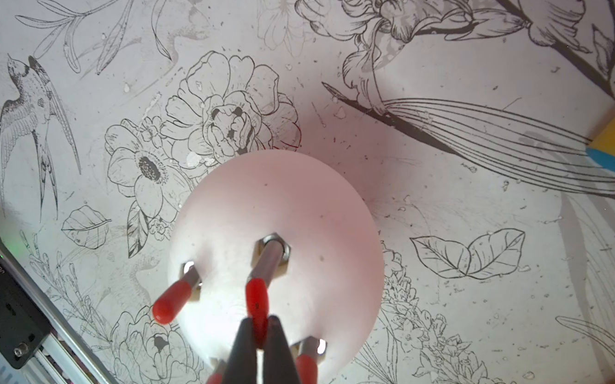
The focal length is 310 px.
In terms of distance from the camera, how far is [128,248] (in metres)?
0.265

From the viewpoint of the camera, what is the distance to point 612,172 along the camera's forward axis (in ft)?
0.697

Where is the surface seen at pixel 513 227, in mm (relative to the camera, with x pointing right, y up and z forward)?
(128, -19, 226)

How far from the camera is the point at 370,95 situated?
0.214 m

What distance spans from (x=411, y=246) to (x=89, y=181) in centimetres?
27.1

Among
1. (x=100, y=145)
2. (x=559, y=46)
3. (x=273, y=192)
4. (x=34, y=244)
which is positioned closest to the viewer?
(x=273, y=192)

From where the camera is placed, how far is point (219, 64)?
0.717 ft

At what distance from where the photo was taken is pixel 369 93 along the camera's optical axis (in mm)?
214

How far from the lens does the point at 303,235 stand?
0.431 feet

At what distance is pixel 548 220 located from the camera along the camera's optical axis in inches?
8.75

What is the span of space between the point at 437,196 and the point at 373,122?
0.205ft

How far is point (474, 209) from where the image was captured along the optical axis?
0.225m

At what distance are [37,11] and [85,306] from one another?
0.259 m

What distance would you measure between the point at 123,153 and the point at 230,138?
0.099 metres

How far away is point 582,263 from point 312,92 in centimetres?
19.4

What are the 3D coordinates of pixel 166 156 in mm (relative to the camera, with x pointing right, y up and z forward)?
(-116, 28, 240)

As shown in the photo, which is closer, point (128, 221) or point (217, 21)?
point (217, 21)

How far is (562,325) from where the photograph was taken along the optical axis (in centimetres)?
23.7

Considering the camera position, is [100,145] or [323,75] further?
[100,145]

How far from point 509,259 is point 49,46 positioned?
0.384 m

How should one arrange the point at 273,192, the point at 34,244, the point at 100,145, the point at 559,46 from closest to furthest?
1. the point at 273,192
2. the point at 559,46
3. the point at 100,145
4. the point at 34,244

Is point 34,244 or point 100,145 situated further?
point 34,244

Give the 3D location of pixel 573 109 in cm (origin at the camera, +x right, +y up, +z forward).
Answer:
(15.3, 4.7, 20.6)
